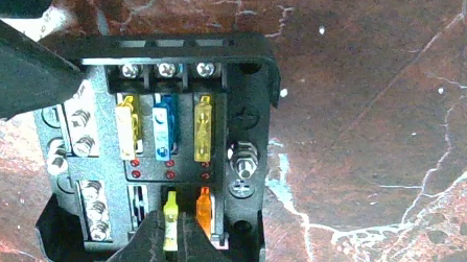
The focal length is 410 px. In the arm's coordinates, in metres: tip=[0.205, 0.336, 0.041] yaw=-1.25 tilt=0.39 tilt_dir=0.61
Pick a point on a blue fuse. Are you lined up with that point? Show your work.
Blue fuse: pixel (165, 111)
Going straight down, the gripper lands at: (171, 175)
Error right in the picture ≈ 0.002 m
Error up in the picture ≈ 0.041 m
Picture right, in the arm's axes = (cos(yaw), sin(yaw)) = (cos(-1.25), sin(-1.25)) = (0.315, -0.949)
Picture up, in the arm's axes = (-sin(yaw), cos(yaw)) = (0.949, 0.315)
Move = error right * picture right + error up * picture up = 0.002 * (0.315, -0.949) + 0.041 * (0.949, 0.315) = (0.040, 0.011) m
New position = tip + move = (0.205, 0.336) + (0.040, 0.011) = (0.245, 0.347) m
Length of the move = sqrt(0.040^2 + 0.011^2) = 0.041 m
Lined up (within 0.02 m)? 0.041 >= 0.02, so no
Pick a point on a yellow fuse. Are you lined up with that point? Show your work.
Yellow fuse: pixel (202, 109)
Going straight down, the gripper lands at: (171, 175)
Error right in the picture ≈ 0.014 m
Error up in the picture ≈ 0.043 m
Picture right, in the arm's axes = (cos(yaw), sin(yaw)) = (cos(-1.25), sin(-1.25)) = (0.315, -0.949)
Picture up, in the arm's axes = (-sin(yaw), cos(yaw)) = (0.949, 0.315)
Move = error right * picture right + error up * picture up = 0.014 * (0.315, -0.949) + 0.043 * (0.949, 0.315) = (0.045, 0.000) m
New position = tip + move = (0.205, 0.336) + (0.045, 0.000) = (0.250, 0.336) m
Length of the move = sqrt(0.045^2 + 0.000^2) = 0.045 m
Lined up (within 0.02 m)? 0.045 >= 0.02, so no
